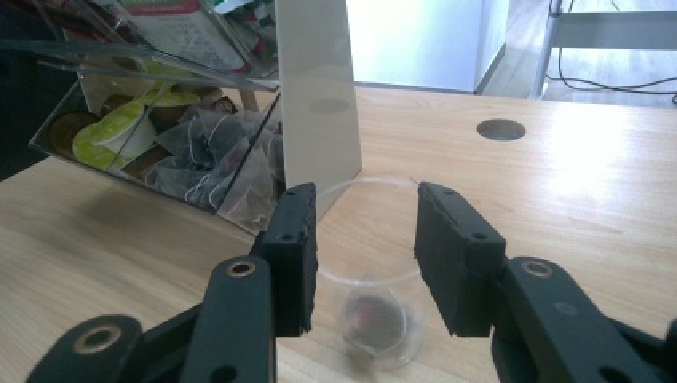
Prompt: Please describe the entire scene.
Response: Two dark gripper fingers reach over a light wooden table, on either side of a clear, round container with something dark at its bottom. To the left stands a transparent organiser holding tea bags and other small packets. Part of the floor and a dark cable are visible in the background.

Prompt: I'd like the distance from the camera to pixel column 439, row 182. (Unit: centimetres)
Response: 32.2 centimetres.

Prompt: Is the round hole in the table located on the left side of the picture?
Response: No, the round hole in the table is on the right side of the picture.

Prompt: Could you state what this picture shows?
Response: The picture shows a robotic gripper positioned around a clear container on a wooden table, beside an organiser filled with tea bags and packets.

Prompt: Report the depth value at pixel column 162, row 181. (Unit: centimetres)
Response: Its depth is about 27.7 centimetres.

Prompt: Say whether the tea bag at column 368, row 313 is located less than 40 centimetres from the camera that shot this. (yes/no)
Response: Yes

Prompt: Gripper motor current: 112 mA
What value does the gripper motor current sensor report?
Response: 112 mA

